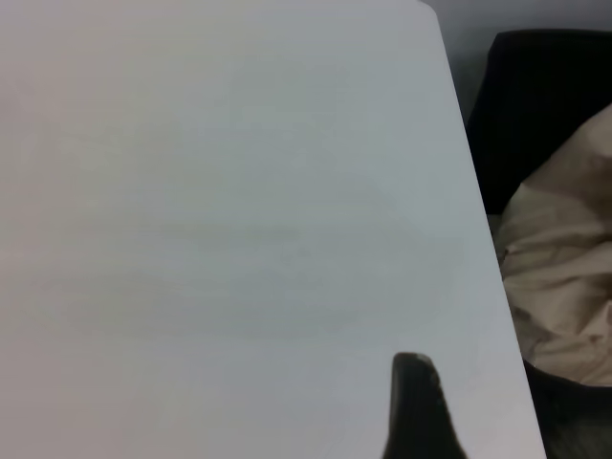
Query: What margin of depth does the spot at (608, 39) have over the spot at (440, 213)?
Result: roughly 23.6 cm
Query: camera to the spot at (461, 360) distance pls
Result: roughly 49.4 cm
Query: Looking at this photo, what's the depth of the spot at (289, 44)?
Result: roughly 67.2 cm
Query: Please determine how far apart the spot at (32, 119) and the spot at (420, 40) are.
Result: roughly 44.1 cm
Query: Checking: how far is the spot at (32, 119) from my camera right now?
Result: roughly 57.4 cm
